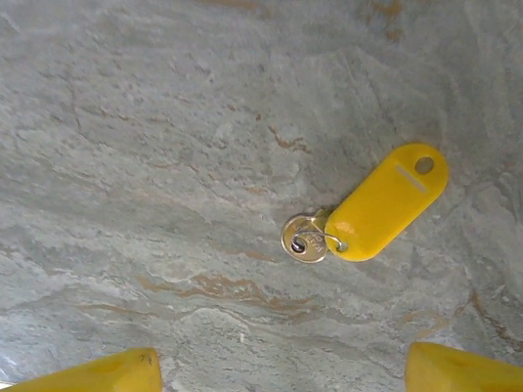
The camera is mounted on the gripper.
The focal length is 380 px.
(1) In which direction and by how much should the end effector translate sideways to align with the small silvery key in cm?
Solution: right: 0.9 cm
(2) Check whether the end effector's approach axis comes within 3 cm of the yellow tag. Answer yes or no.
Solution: no
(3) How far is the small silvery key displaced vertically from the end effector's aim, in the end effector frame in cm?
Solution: up: 0.5 cm
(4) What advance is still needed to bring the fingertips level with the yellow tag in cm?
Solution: around 4.9 cm
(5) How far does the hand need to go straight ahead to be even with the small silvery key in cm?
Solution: around 5.5 cm
